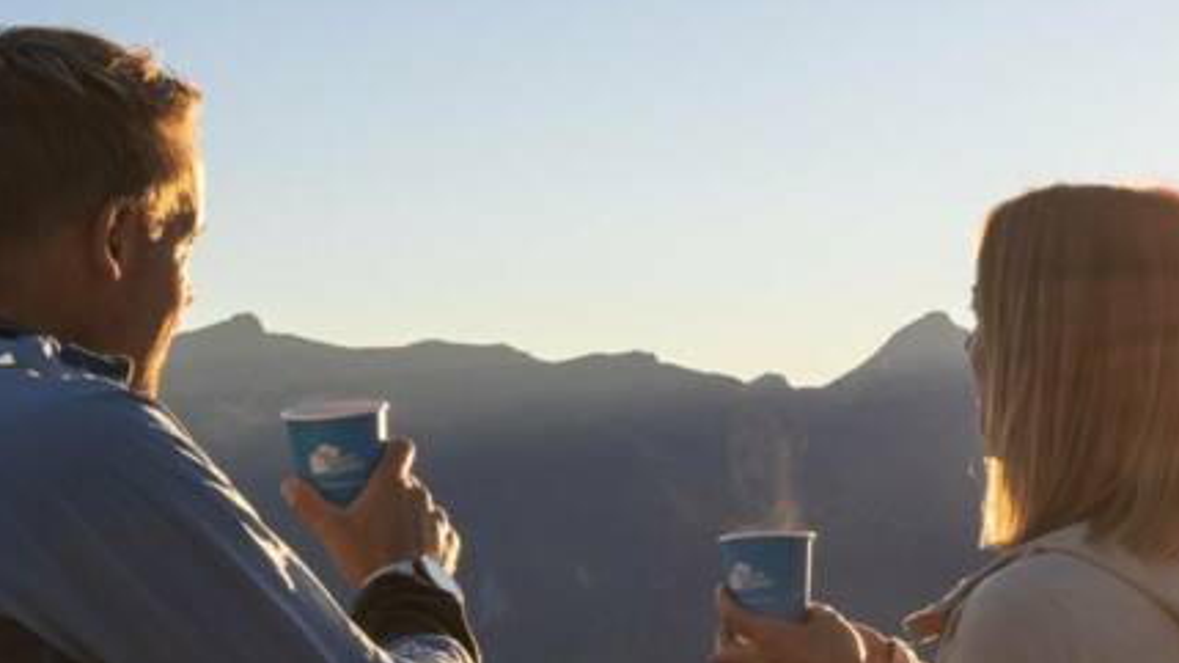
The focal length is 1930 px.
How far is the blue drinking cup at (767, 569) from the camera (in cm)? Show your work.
Endpoints: (720, 574), (814, 574)
True span ≈ 10.1 cm
Span in pixels = 814 − 720 = 94 px
Distance = focal length × true span / span in pixels = 1930 × 10.1 / 94 = 207.4 cm
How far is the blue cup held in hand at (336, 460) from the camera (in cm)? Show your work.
Endpoints: (285, 439), (390, 439)
True span ≈ 10.3 cm
Span in pixels = 390 − 285 = 105 px
Distance = focal length × true span / span in pixels = 1930 × 10.3 / 105 = 189.3 cm
